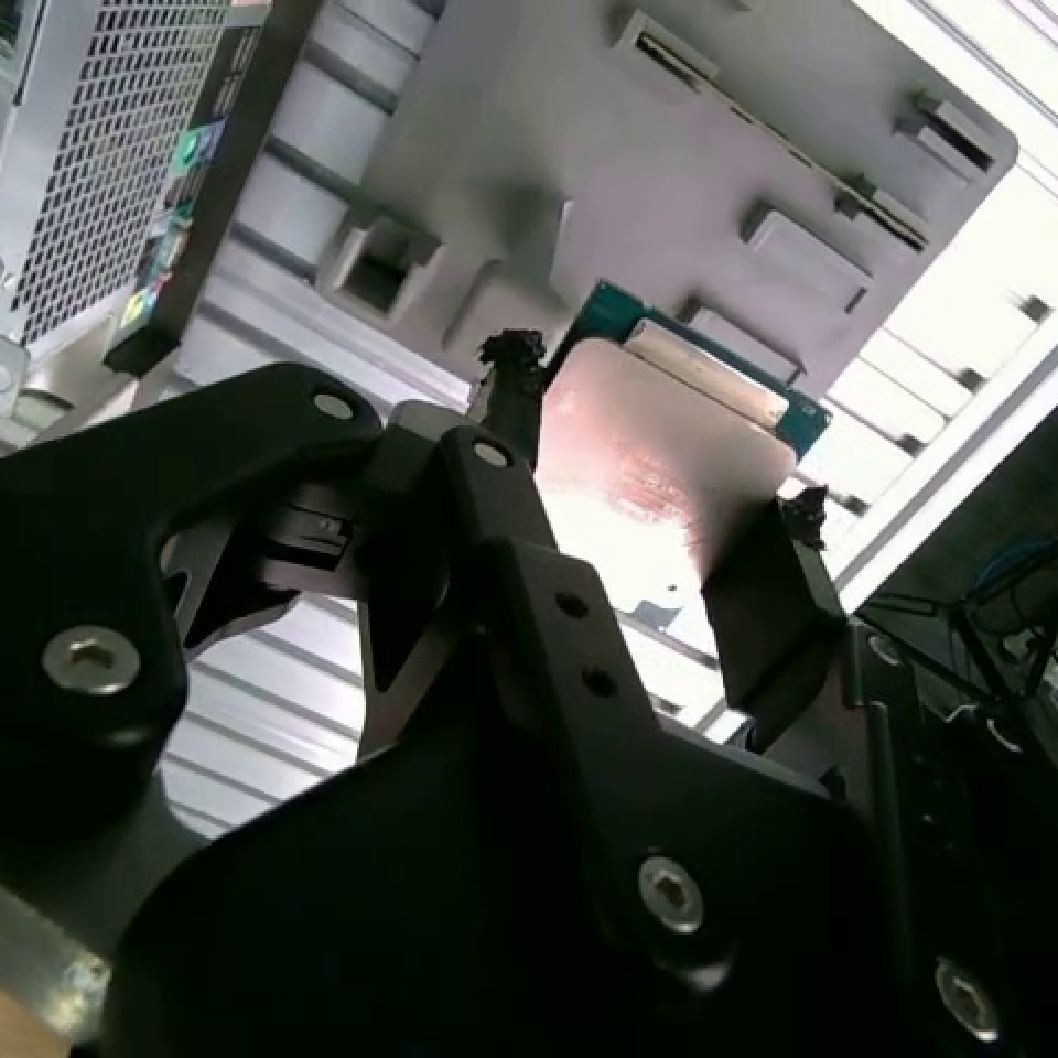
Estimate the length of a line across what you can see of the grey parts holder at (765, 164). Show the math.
Physical size ≈ 24.9 cm
Opposite edges: (365, 172), (977, 206)
Size in the image = sqrt((977 - 365)^2 + (206 - 172)^2) = 613 px
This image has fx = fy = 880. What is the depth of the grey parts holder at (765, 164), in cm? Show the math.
Distance = focal length * physical size / size in the image = 880 * 24.9 / 613 = 35.7 cm
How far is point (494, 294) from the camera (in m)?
0.235
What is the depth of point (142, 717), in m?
0.062
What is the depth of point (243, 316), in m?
0.390
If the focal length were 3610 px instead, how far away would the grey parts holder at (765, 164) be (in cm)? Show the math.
Distance = focal length * physical size / size in the image = 3610 * 24.9 / 613 = 146.6 cm
